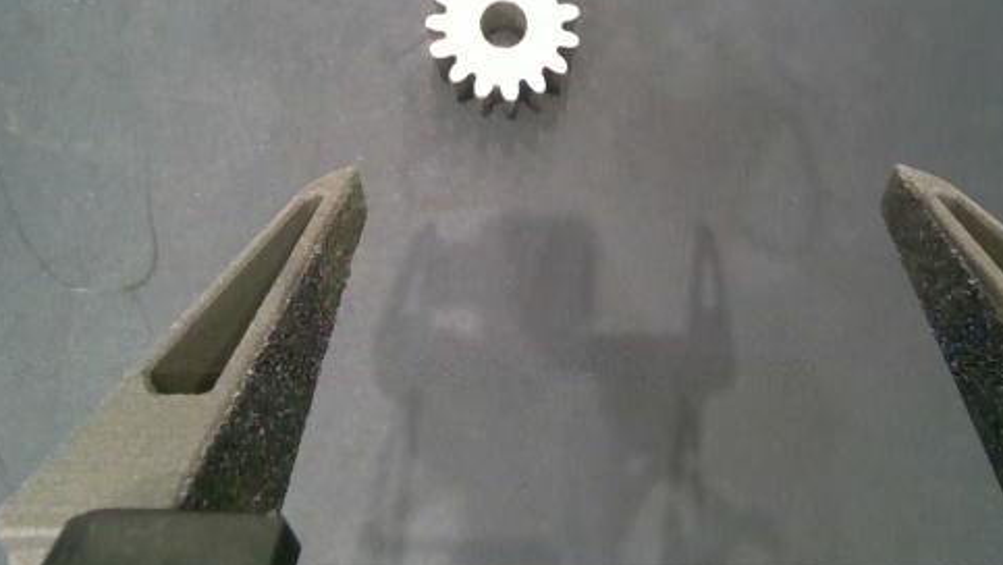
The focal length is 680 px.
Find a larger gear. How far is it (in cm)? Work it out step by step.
Position in the image: (499, 21)
Endpoints: (435, 57), (558, 1)
Size in pixels = √((558 - 435)² + (57 - 1)²) = 135 px
Actual size ≈ 4.5 cm
Depth = focal length × actual size / size in pixels = 680 × 4.5 / 135 = 22.7 cm
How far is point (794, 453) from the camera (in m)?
0.259
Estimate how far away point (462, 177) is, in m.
0.249
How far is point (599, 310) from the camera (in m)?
0.253
